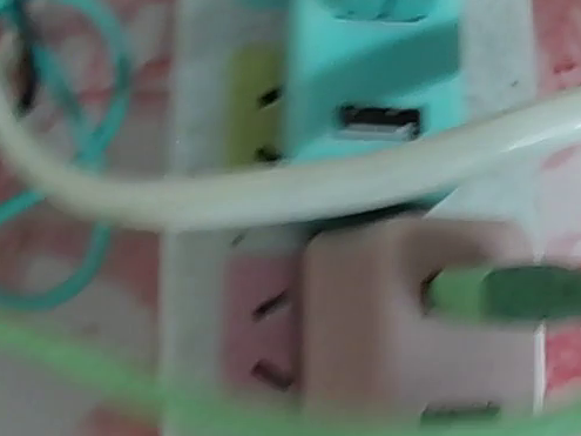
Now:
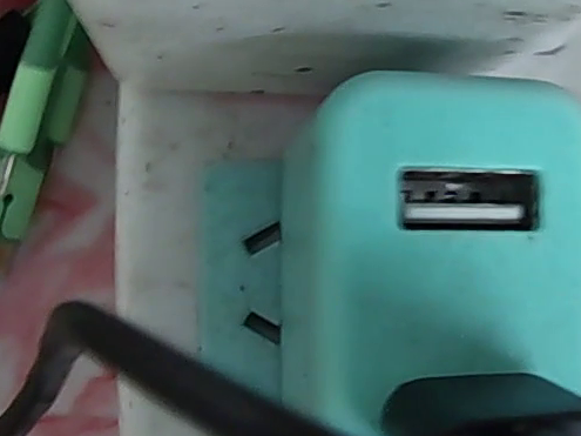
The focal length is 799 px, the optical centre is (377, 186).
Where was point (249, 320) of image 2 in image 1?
out of view
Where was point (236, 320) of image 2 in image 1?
out of view
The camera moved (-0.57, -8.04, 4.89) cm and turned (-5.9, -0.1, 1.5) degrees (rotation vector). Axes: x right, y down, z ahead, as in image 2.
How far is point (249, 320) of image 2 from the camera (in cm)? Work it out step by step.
In image 1: out of view, so can't triangulate
Estimated depth ~ 10.5 cm
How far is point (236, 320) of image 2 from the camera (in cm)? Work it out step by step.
In image 1: out of view, so can't triangulate
Estimated depth ~ 10.5 cm
